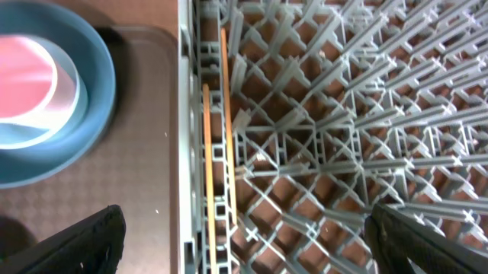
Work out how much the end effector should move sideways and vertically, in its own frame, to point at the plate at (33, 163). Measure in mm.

left 233 mm, down 70 mm

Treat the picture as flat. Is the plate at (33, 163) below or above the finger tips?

above

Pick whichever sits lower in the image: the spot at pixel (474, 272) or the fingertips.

the spot at pixel (474, 272)

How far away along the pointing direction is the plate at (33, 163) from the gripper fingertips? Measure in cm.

16.1 cm

